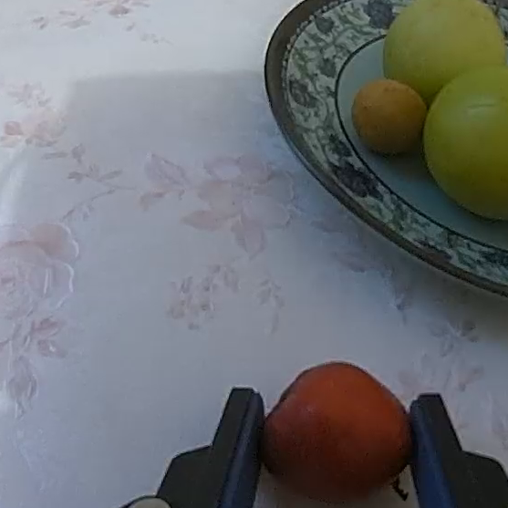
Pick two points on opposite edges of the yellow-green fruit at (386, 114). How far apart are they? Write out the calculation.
Physical size ≈ 2.3 cm
Opposite edges: (378, 153), (395, 80)
Size in the image = √((395 - 378)² + (153 - 80)²) = 75 px
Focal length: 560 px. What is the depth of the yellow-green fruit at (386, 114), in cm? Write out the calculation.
Distance = focal length × physical size / size in the image = 560 × 2.3 / 75 = 17.2 cm
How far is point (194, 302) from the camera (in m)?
0.14
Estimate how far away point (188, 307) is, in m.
0.14
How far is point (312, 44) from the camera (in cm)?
19.8
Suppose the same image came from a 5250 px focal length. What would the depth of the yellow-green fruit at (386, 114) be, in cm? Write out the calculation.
Distance = focal length × physical size / size in the image = 5250 × 2.3 / 75 = 161.0 cm
